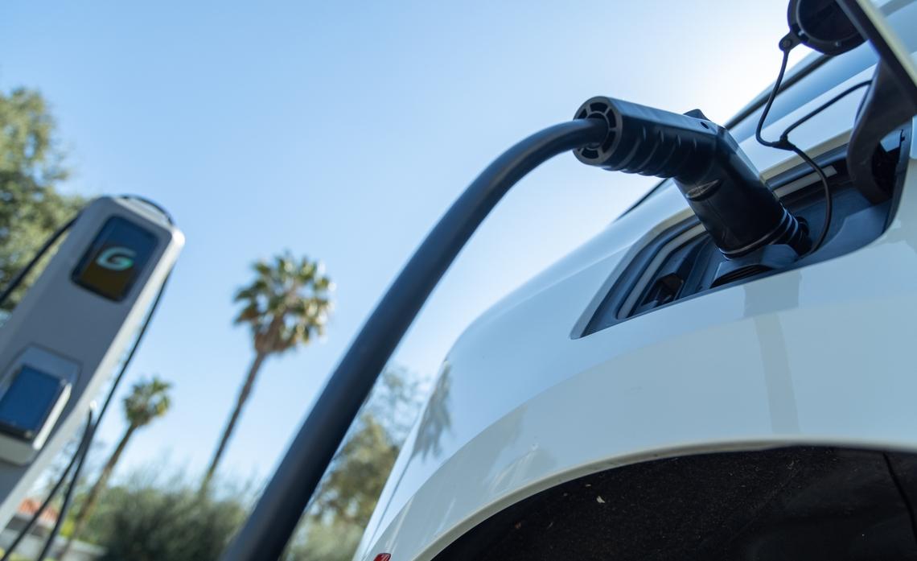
**Question:** quick check: the charging connector or the spot at (738, 393) closer to cam?
**Answer:** the spot at (738, 393)

**Question:** If you measured straight from the charging station screen at (115, 259) to the charging connector at (695, 173) with a ruler, what would you get? (Unit: millimetres) Roughly is fine.
**Answer:** 1126 millimeters

**Question:** How far away does the spot at (91, 253) sit from the point where this was shot? (Unit: millimetres) Roughly is fine.
**Answer:** 1521 millimeters

